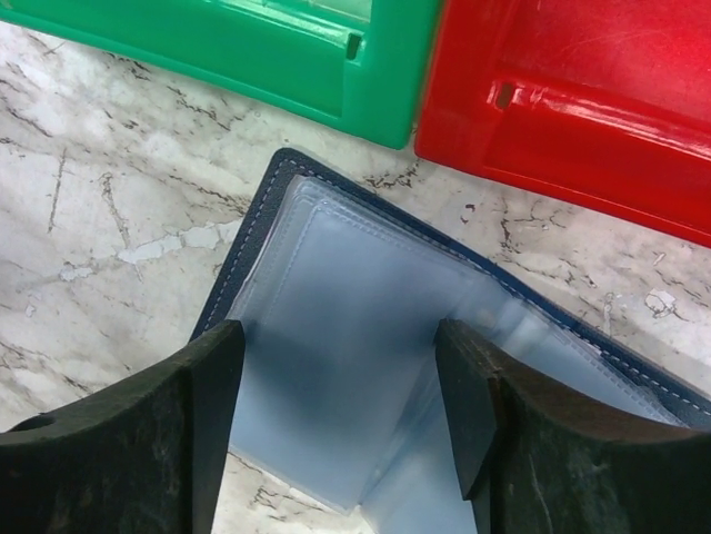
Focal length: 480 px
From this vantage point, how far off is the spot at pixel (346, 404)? about 15.7 centimetres
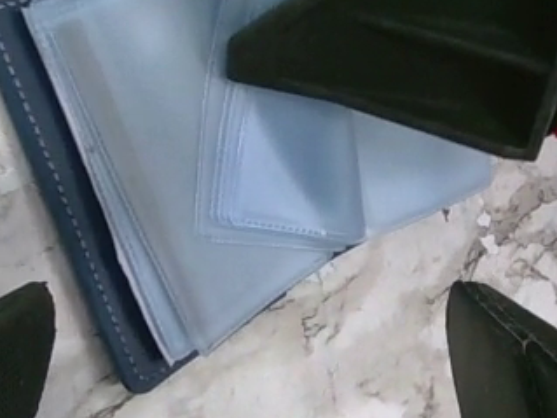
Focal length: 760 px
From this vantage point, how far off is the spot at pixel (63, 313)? about 18.9 centimetres
